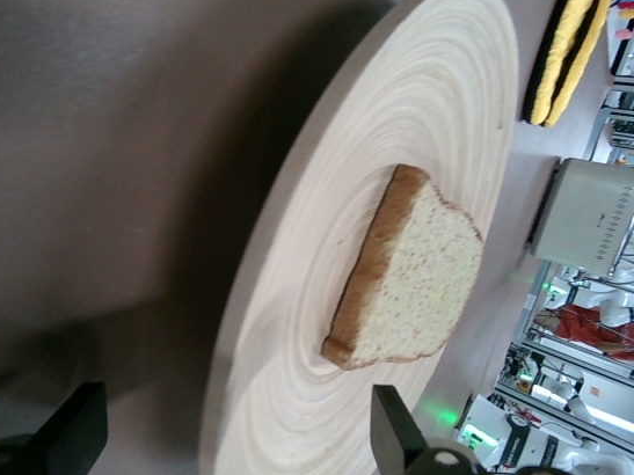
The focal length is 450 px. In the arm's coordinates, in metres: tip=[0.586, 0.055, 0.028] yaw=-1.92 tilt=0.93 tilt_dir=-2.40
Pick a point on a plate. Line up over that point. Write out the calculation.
Plate: pixel (437, 110)
Going straight down, the gripper lands at: (179, 371)
Offset right in the image ≈ 0.178 m
Offset up in the image ≈ 0.080 m
Image right, in the arm's axes = (cos(yaw), sin(yaw)) = (cos(-1.92), sin(-1.92)) = (-0.342, -0.940)
Image up, in the arm's axes = (-sin(yaw), cos(yaw)) = (0.940, -0.342)
Move = offset right × image right + offset up × image up = 0.178 × (-0.342, -0.940) + 0.080 × (0.940, -0.342) = (0.014, -0.195) m
New position = tip + move = (0.586, 0.055) + (0.014, -0.195) = (0.600, -0.140) m
Distance to move = √(0.014² + (-0.195)²) = 0.196 m
Lined up to begin with (within 0.02 m)? 0.196 ≥ 0.02, so no
